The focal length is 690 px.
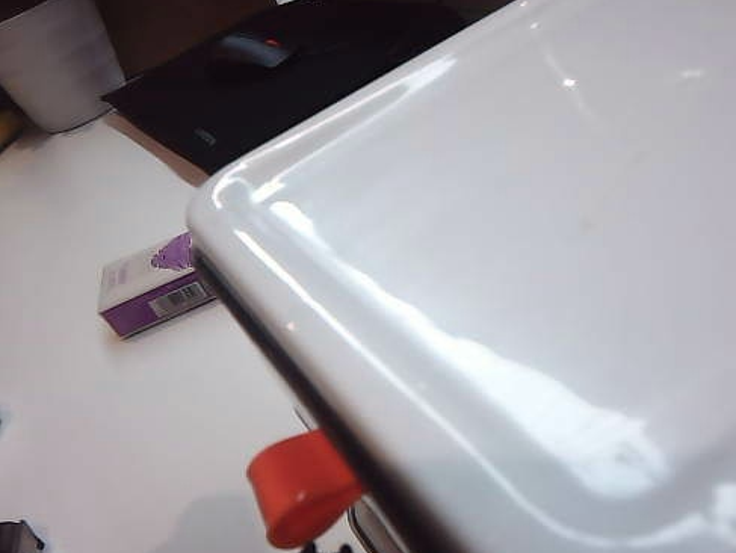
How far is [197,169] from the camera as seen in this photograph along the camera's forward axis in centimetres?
60.3

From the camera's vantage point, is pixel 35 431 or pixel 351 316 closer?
pixel 351 316

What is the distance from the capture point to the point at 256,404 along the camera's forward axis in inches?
13.29

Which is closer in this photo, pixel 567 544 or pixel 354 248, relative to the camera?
pixel 567 544

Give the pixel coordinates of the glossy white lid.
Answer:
(582,248)

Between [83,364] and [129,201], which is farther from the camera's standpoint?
[129,201]

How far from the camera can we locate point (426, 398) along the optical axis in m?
0.082

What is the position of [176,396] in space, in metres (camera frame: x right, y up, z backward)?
(-0.101, -0.063, -0.363)

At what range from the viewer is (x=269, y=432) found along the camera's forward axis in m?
0.319

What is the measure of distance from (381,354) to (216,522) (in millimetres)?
227

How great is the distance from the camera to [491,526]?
0.066 m

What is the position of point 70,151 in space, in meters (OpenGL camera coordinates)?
(-0.319, 0.133, -0.762)

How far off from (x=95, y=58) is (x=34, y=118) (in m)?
0.106

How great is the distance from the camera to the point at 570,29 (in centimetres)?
15.5

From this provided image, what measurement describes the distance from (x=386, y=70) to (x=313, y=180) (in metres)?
0.466

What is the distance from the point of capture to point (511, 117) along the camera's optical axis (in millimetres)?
133

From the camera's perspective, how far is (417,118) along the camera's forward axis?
14.3 cm
